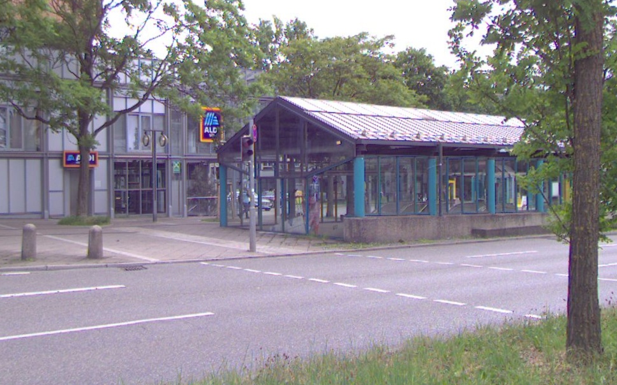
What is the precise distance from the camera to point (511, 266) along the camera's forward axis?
12305 mm

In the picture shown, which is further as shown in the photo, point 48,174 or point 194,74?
point 48,174

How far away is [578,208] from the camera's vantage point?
4.58 metres

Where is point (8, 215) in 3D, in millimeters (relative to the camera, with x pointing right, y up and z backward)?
(-12631, -956, -25272)

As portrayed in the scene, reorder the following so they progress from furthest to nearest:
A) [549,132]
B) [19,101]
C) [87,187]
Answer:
[87,187], [19,101], [549,132]

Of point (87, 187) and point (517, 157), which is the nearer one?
point (517, 157)

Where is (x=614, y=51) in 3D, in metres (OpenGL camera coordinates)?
(2.16, 0.97, -4.74)

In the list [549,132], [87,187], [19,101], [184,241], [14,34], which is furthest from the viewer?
[87,187]

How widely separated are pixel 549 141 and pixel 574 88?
1.80 feet

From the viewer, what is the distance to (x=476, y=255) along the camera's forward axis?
576 inches

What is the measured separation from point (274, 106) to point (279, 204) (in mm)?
3223

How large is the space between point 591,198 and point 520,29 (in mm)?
1284

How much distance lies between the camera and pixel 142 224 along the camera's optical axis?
2230 centimetres

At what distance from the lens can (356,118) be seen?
21000 millimetres

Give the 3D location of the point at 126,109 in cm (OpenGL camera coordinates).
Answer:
(-932, 410, -3127)

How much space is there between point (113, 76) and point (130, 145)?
621 centimetres

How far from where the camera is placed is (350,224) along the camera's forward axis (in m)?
18.7

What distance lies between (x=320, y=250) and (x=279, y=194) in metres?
5.42

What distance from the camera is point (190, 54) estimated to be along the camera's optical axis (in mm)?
23671

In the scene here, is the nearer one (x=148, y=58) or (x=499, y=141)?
(x=499, y=141)

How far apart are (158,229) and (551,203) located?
1750 cm

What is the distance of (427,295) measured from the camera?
8909 millimetres

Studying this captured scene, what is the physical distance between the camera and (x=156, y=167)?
32483mm
